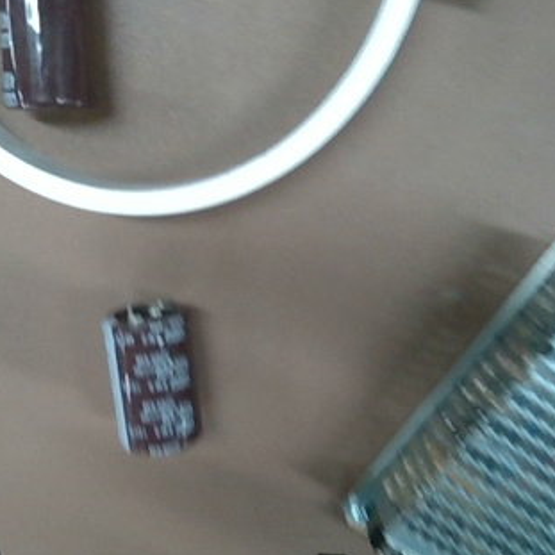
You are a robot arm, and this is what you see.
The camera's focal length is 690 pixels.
From the lens, the longer capacitor located at x=50, y=4 is about 197 millimetres away.
The longest visible dimension of the small dark electrolytic capacitor located at x=154, y=377 is 54 millimetres.
Measured across, the small dark electrolytic capacitor located at x=154, y=377 comes to 28 millimetres.
